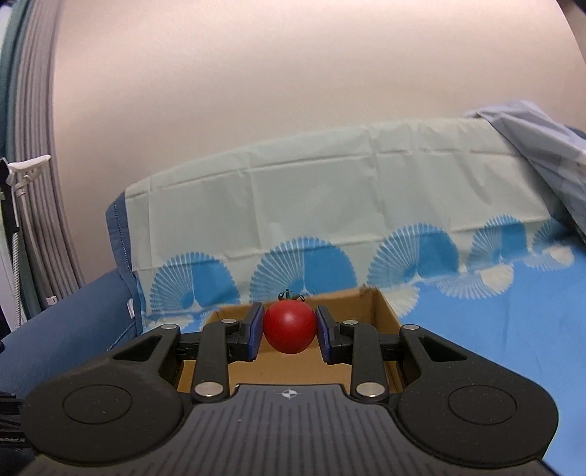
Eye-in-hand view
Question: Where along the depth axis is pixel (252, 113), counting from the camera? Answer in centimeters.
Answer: I'd say 79.5 centimeters.

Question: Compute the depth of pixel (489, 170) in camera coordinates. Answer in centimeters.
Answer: Close to 62.3 centimeters.

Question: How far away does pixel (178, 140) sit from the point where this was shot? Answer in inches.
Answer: About 32.4 inches from the camera.

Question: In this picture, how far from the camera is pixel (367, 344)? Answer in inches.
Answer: Looks like 3.3 inches.

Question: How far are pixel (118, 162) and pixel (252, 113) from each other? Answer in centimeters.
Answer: Roughly 53.4 centimeters.

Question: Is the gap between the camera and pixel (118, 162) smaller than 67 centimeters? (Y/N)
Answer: N

